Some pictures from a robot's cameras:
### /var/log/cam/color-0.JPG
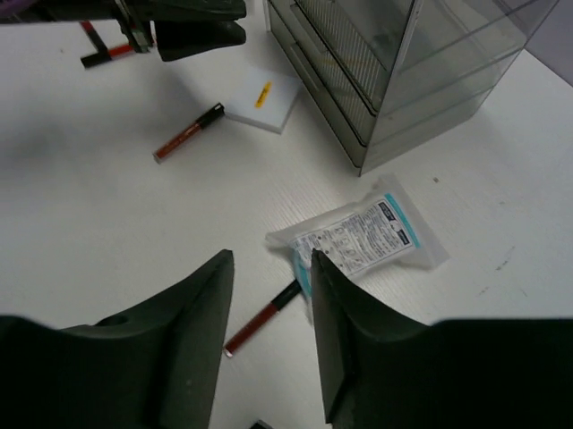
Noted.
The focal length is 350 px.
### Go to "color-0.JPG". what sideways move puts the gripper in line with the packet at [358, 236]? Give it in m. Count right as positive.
+0.074

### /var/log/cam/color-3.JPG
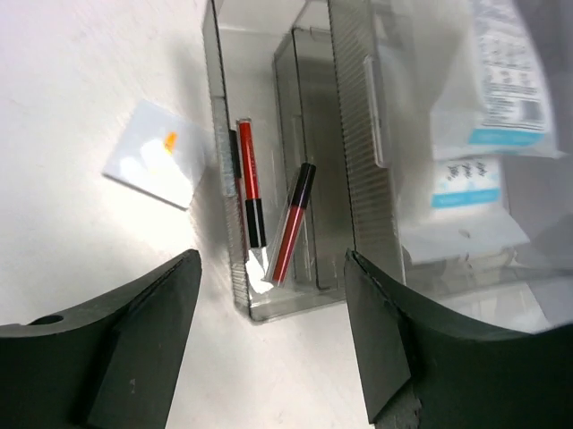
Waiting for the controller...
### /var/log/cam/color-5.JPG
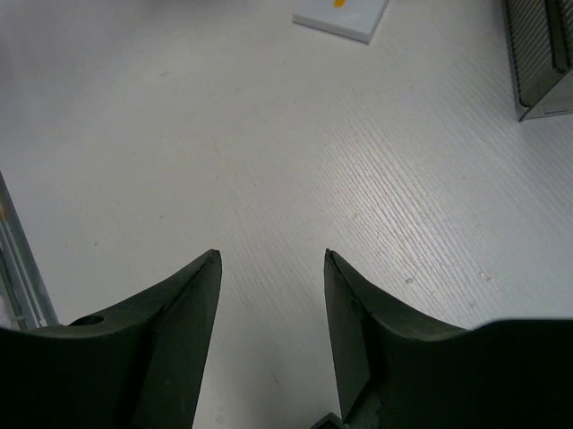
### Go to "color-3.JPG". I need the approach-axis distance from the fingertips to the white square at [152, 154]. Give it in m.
0.157

